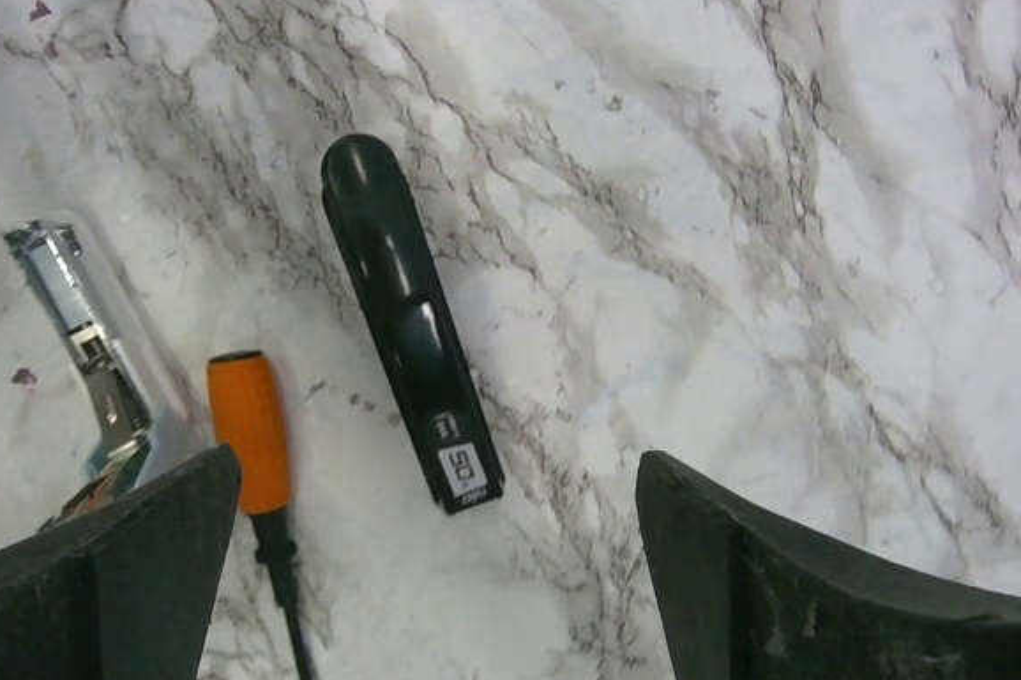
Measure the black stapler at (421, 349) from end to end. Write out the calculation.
True size ≈ 14.1 cm
Edges: (345, 138), (477, 502)
Size in the image = √((477 − 345)² + (502 − 138)²) = 387 px
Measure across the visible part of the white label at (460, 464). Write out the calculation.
True size ≈ 1.9 cm
Edges: (454, 446), (471, 490)
Size in the image = √((471 − 454)² + (490 − 446)²) = 47 px
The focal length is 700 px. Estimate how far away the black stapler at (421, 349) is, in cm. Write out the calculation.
Depth = focal length × true size / size in the image = 700 × 14.1 / 387 = 25.5 cm
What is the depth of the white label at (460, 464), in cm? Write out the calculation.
Depth = focal length × true size / size in the image = 700 × 1.9 / 47 = 28.3 cm
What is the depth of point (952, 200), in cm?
31.2
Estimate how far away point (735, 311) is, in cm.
30.6
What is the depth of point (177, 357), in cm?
29.1
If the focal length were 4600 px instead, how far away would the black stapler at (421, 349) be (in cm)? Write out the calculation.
Depth = focal length × true size / size in the image = 4600 × 14.1 / 387 = 167.6 cm
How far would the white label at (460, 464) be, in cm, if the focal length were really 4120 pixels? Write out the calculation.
Depth = focal length × true size / size in the image = 4120 × 1.9 / 47 = 166.6 cm
